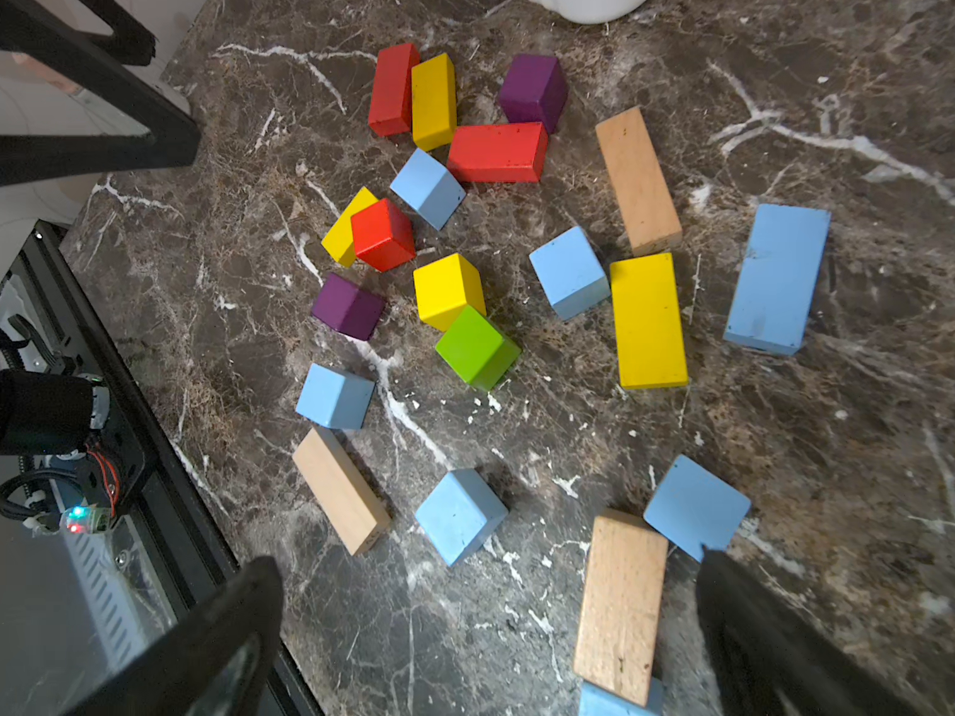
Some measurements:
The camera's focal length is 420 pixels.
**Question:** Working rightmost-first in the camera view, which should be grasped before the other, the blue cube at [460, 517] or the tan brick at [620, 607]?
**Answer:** The tan brick.

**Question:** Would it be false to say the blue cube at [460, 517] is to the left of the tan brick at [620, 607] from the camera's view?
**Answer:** No.

